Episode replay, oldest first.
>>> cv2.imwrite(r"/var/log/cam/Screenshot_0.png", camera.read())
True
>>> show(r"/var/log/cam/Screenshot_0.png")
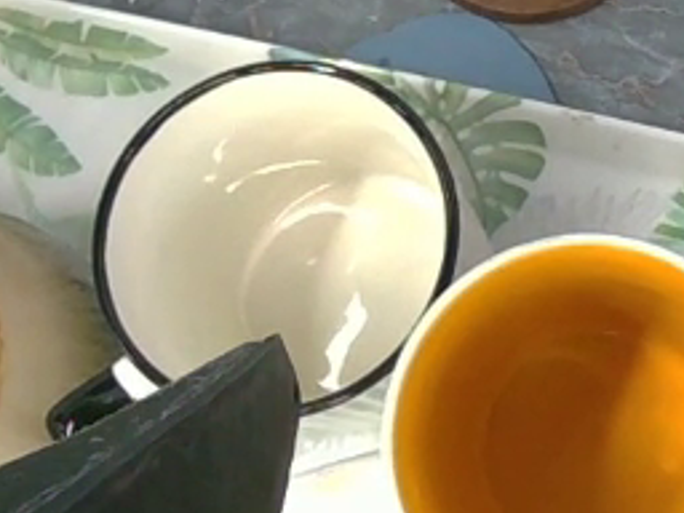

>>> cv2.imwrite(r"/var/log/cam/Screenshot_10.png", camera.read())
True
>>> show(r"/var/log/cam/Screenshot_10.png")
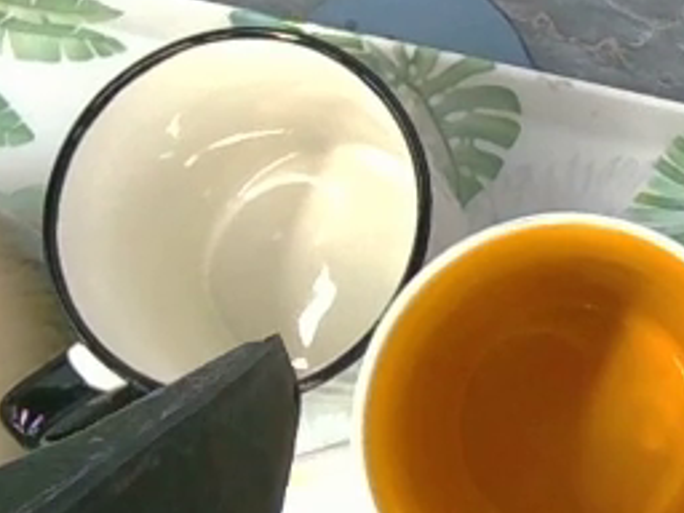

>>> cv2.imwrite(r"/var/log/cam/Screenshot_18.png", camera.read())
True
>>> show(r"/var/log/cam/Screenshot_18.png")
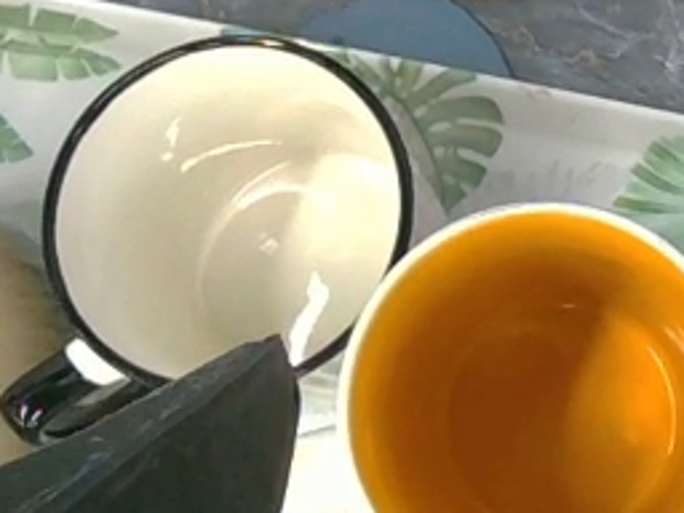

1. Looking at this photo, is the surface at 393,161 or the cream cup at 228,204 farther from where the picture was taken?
the cream cup at 228,204
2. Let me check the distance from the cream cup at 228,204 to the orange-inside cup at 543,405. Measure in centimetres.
11.0 cm
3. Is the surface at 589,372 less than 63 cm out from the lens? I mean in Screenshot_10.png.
yes
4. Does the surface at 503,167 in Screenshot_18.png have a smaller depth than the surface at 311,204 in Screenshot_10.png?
no
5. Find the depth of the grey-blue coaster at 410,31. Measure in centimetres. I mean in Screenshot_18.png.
39.6 cm
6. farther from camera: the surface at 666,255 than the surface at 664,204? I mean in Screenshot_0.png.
no
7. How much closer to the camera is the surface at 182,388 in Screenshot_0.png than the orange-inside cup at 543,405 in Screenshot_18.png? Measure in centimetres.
22.3 cm
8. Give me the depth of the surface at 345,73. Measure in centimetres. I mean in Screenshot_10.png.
27.7 cm
